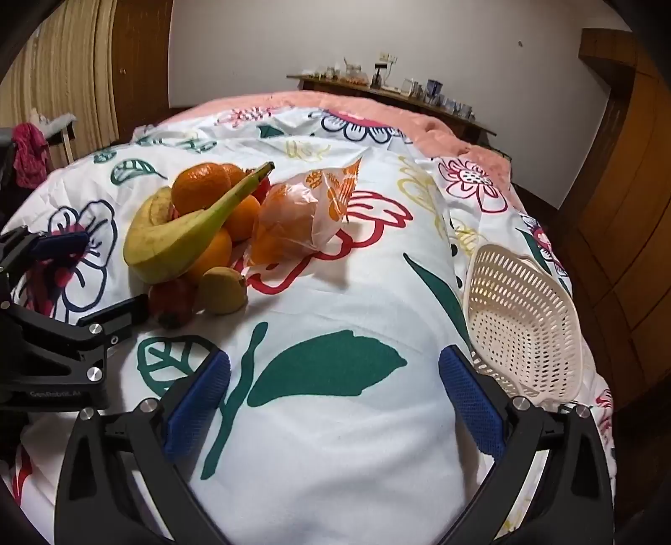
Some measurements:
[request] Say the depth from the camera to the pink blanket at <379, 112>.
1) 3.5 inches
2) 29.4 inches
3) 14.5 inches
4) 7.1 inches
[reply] 2
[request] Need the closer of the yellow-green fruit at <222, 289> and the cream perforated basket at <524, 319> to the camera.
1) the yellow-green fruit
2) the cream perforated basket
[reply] 1
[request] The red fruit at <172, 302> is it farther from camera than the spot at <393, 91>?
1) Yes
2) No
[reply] 2
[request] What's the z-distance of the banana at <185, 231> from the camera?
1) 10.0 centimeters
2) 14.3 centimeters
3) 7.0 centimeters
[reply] 1
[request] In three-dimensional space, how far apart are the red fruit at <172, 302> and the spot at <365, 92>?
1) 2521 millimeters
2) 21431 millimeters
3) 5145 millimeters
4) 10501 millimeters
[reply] 1
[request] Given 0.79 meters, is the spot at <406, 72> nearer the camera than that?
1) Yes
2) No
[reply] 2
